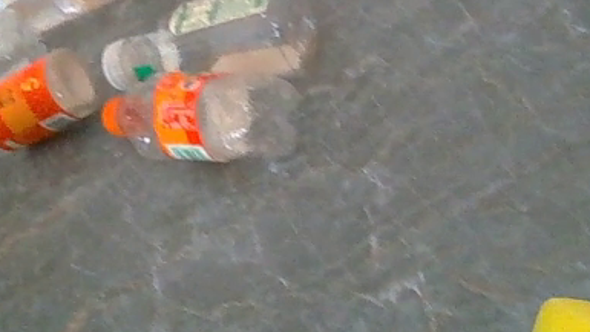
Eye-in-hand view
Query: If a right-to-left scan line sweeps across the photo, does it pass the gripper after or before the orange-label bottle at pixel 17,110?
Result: before
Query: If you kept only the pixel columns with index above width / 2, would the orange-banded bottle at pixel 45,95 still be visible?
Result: no
